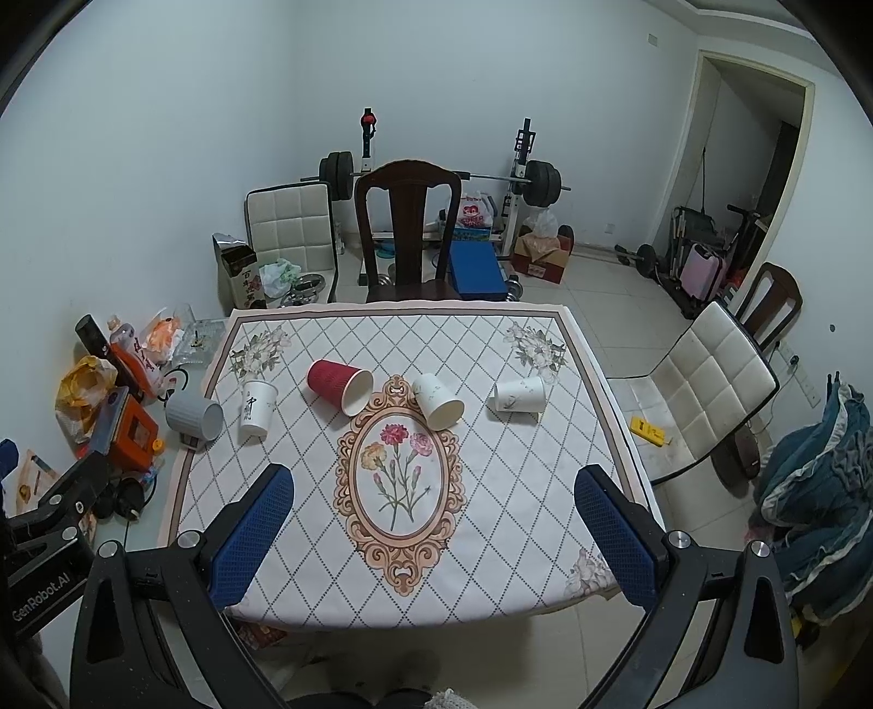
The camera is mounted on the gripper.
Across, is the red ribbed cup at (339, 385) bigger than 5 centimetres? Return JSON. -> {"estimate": true}
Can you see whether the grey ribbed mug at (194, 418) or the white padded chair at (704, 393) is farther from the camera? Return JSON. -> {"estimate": "white padded chair"}
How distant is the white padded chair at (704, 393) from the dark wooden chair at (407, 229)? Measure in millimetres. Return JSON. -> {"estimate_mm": 1305}
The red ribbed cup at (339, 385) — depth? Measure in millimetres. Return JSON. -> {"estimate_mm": 574}
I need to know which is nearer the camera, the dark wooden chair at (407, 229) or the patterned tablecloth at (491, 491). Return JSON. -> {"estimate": "patterned tablecloth"}
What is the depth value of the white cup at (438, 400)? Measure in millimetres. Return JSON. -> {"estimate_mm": 578}
